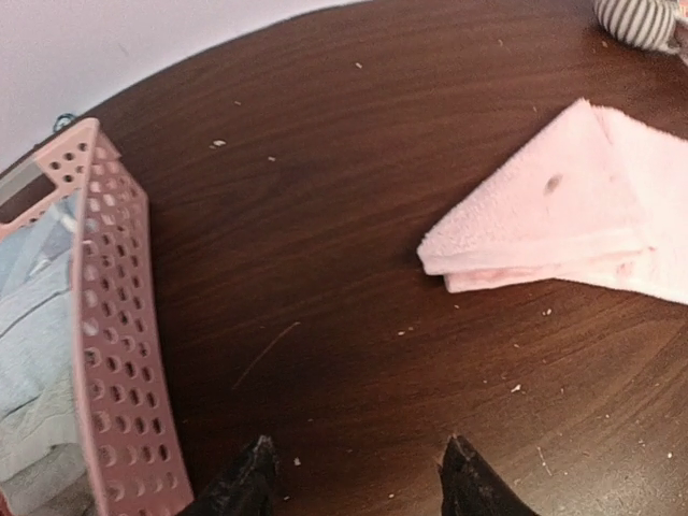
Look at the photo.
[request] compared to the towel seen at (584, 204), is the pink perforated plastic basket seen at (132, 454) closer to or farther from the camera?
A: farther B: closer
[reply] B
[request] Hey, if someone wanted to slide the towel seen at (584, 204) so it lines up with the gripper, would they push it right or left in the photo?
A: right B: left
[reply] B
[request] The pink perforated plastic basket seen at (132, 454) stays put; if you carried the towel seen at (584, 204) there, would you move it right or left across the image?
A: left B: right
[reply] A
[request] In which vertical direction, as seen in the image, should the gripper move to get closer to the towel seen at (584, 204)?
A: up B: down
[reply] A
